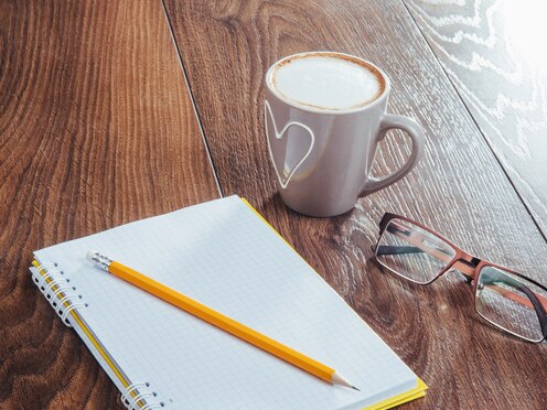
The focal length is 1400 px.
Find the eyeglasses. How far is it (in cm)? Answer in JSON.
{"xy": [485, 279], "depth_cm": 86.9}
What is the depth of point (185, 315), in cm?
81.2
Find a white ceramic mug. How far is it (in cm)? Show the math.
Location: (330, 133)
Opposite edges: (321, 52), (339, 213)
Size in the image = sqrt((339 - 321)^2 + (213 - 52)^2) = 162 px
Real size: about 10.3 cm
Distance from the camera = focal length * real size / size in the image = 1400 * 10.3 / 162 = 89.0 cm
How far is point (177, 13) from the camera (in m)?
1.13
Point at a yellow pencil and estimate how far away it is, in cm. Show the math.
Location: (218, 320)
Opposite edges: (86, 254), (355, 388)
Size in the image = sqrt((355 - 86)^2 + (388 - 254)^2) = 301 px
Real size: about 17.3 cm
Distance from the camera = focal length * real size / size in the image = 1400 * 17.3 / 301 = 80.5 cm
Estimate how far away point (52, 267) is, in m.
0.83
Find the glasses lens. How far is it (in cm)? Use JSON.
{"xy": [515, 304], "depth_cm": 86.4}
